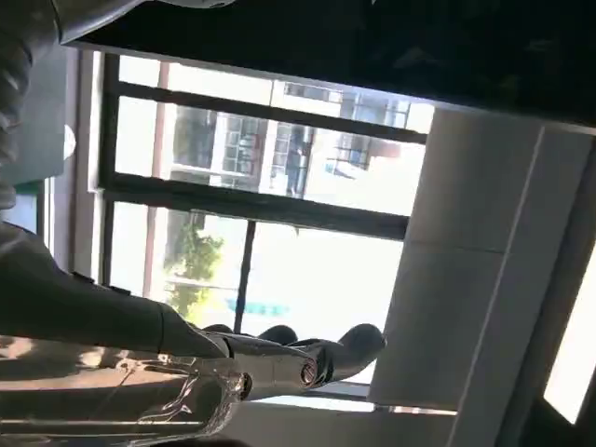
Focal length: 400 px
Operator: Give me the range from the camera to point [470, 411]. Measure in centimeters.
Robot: 303.8
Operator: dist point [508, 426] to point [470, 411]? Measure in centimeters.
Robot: 34.0
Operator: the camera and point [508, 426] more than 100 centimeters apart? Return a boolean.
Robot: True
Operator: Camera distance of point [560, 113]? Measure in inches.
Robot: 14.2
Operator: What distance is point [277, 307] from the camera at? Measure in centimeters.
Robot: 292.4
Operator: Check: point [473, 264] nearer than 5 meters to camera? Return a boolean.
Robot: True
